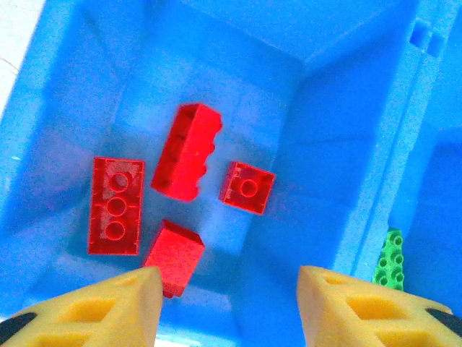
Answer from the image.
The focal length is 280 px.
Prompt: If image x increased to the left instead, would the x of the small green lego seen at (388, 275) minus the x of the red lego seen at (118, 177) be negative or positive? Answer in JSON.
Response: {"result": "negative"}

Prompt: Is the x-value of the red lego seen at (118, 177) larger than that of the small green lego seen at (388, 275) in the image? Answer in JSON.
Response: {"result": "no"}

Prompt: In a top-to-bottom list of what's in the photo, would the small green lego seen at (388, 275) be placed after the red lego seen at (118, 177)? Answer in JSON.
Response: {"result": "yes"}

